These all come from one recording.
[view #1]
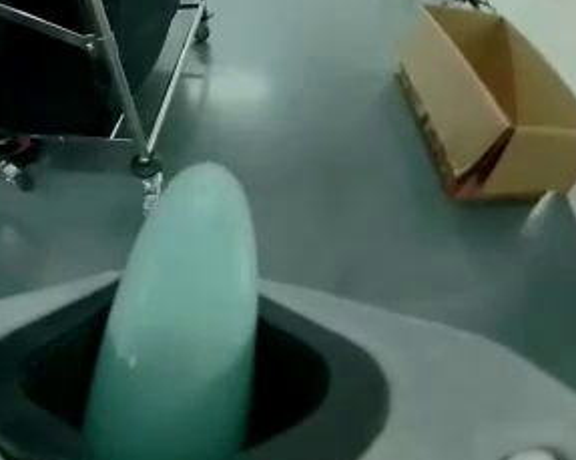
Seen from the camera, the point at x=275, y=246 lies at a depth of 0.785 meters.
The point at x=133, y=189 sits 0.794 meters from the camera.
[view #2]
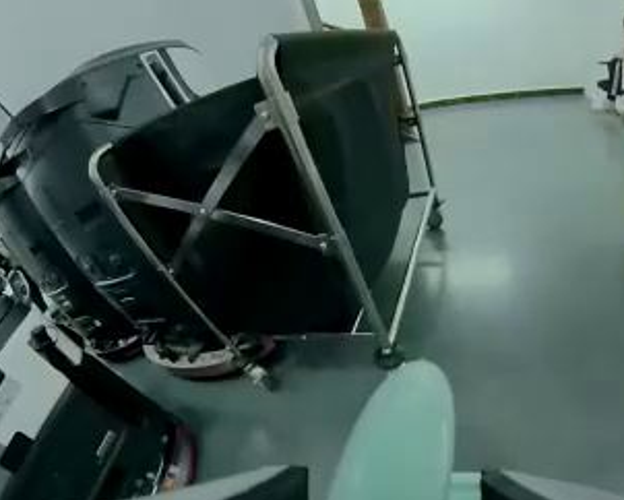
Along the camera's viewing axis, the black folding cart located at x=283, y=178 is 0.514 meters out.
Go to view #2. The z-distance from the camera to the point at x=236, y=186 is 0.547 meters.
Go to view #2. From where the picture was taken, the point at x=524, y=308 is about 0.790 meters away.
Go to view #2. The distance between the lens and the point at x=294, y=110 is 0.427 meters.
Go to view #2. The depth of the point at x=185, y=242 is 0.685 meters.
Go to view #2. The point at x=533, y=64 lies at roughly 2.672 meters from the camera.
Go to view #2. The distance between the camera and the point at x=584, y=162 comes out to 1.398 meters.
